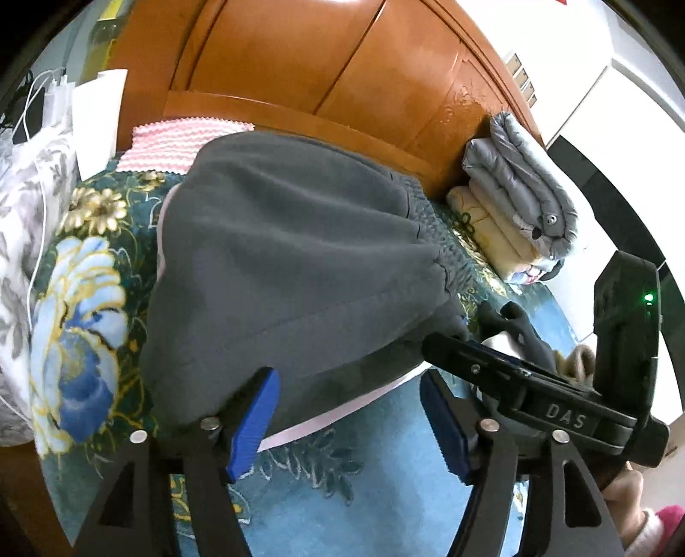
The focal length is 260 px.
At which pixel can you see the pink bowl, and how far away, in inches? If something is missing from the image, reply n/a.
n/a
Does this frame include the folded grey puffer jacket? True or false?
True.
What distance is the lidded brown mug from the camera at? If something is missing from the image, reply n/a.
n/a
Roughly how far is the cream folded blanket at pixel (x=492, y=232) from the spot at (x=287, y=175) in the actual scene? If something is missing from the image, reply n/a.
That's roughly 31.5 inches.
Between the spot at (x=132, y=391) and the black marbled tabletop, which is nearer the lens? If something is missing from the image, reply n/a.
n/a
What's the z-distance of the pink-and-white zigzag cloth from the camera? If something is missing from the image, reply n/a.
Looks like 11.7 inches.
